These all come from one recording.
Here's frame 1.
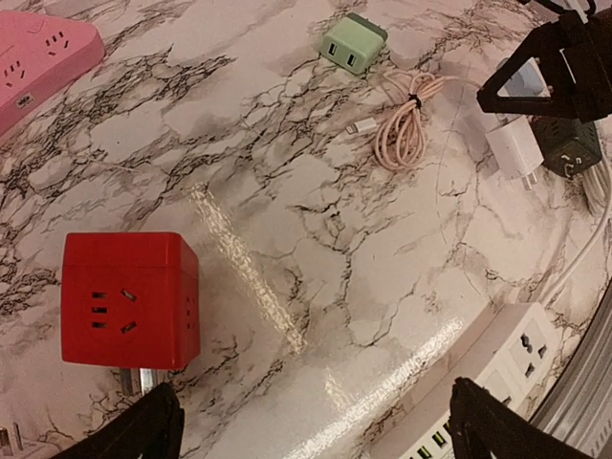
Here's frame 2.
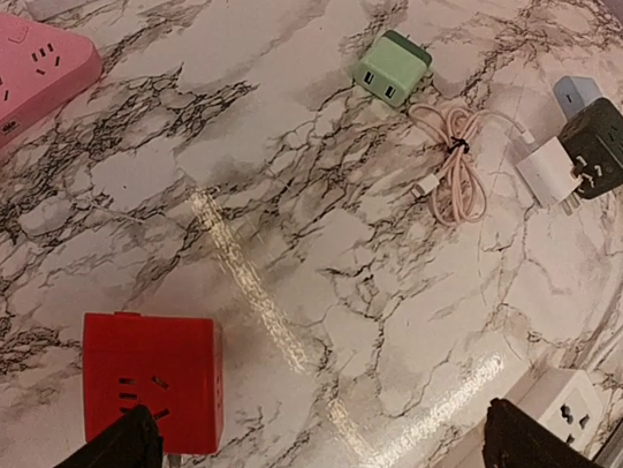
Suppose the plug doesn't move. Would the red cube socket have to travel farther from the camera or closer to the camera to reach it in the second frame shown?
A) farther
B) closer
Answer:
A)
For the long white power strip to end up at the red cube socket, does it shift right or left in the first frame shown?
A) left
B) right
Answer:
A)
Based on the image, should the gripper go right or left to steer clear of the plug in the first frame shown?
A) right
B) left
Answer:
B)
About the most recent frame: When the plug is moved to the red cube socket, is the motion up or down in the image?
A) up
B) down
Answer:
B)
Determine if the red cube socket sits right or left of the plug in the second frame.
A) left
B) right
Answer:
A)
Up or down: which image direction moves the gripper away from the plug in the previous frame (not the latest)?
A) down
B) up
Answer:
A)
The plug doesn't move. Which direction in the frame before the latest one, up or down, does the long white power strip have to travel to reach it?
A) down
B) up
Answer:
B)
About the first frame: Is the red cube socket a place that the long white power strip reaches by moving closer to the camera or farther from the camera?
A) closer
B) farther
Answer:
A)
